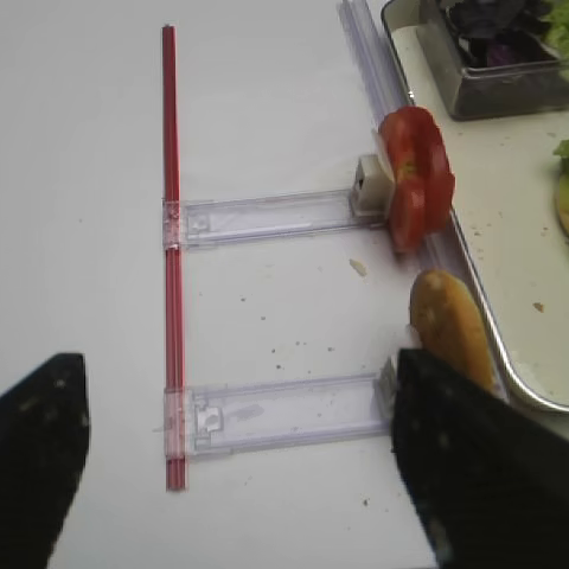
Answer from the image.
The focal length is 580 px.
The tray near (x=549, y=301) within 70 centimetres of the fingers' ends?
Yes.
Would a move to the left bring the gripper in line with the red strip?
Yes.
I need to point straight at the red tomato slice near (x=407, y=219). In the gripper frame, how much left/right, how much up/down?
Right by 10.1 centimetres and down by 3.5 centimetres.
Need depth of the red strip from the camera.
~36.4 centimetres.
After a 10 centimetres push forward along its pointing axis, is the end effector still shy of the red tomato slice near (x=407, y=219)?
Yes.
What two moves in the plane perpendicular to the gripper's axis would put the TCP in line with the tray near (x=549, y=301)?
Right by 19.1 centimetres and down by 8.6 centimetres.
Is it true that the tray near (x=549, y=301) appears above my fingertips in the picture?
Yes.
